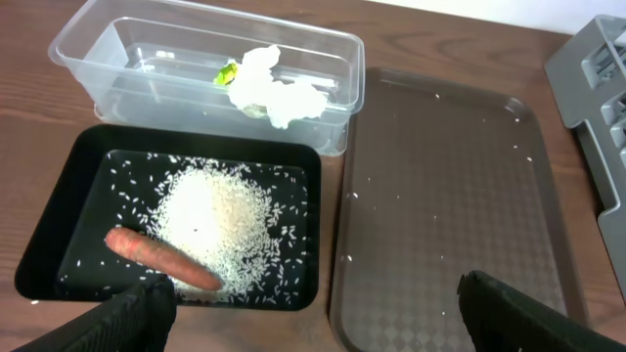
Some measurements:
The segment joining the carrot at pixel <161, 258> and the spot at pixel <50, 131> has a length of 23.4 cm.
The carrot at pixel <161, 258> has a depth from the camera of 31.5 cm.
In the real scene, the spot at pixel <564, 288> and the spot at pixel <391, 281> are separated by 22.0 cm, point to point.
